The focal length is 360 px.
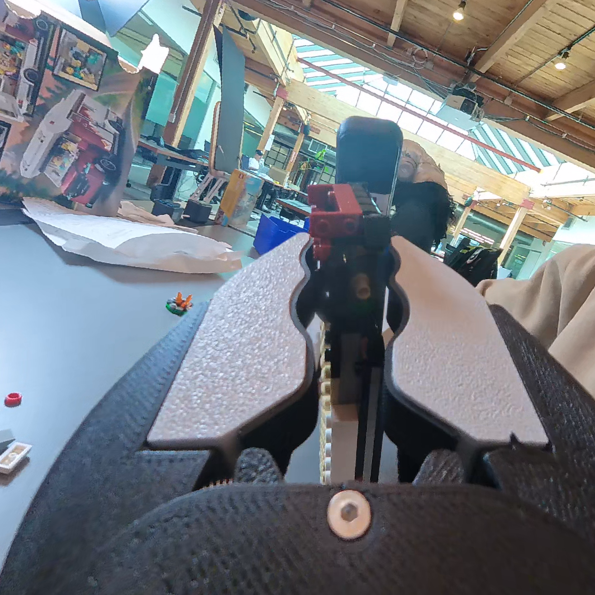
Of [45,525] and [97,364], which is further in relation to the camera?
[97,364]

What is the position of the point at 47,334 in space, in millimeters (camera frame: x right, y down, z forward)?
(-192, 25, 327)

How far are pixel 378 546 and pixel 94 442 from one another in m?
0.050

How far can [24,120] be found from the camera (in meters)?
0.536

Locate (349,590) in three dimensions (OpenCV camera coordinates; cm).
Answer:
(0.7, 3.4, 4.6)

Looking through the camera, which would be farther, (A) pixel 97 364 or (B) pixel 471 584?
(A) pixel 97 364

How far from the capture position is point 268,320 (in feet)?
0.299

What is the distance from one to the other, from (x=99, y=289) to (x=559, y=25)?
15.638 ft

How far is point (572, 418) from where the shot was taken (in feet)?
0.204

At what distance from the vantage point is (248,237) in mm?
1225

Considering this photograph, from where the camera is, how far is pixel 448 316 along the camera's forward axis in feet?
0.284

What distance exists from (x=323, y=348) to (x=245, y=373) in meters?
0.049

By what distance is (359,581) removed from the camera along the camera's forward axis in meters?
0.047

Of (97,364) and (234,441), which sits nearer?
(234,441)

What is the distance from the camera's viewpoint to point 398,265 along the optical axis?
4.16 inches

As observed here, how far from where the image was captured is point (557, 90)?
4.096 meters

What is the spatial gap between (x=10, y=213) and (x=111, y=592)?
0.629m

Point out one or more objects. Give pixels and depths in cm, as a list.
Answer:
- toy box (25,103): 52.9 cm
- assembly (335,211): 11.7 cm
